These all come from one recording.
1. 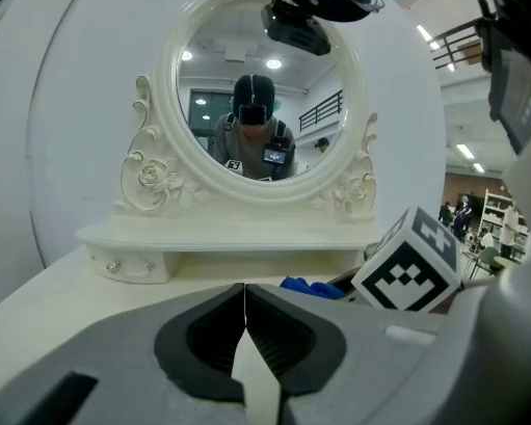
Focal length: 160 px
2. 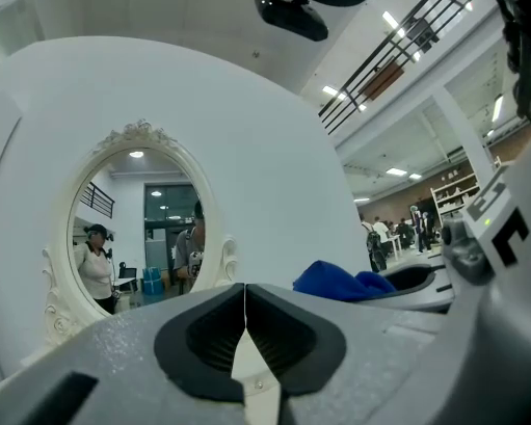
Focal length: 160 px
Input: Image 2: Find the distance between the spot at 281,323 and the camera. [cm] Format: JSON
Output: {"result_cm": 7.3}
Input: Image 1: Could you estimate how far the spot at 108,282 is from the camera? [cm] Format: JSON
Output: {"result_cm": 19.5}
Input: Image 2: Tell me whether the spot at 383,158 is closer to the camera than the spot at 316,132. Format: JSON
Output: {"result": false}
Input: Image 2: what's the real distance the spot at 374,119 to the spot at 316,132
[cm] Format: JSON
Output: {"result_cm": 221.9}
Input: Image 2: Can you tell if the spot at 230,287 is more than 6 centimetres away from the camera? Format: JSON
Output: {"result": true}
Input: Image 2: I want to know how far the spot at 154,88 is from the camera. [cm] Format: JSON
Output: {"result_cm": 50.0}
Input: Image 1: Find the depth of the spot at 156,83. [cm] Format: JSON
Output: {"result_cm": 22.2}
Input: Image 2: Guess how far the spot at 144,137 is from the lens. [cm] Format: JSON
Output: {"result_cm": 41.5}
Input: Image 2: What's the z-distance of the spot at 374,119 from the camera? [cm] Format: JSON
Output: {"result_cm": 214.8}
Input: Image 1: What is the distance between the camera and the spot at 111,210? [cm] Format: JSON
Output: {"result_cm": 27.4}
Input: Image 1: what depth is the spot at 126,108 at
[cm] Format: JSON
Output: {"result_cm": 22.9}
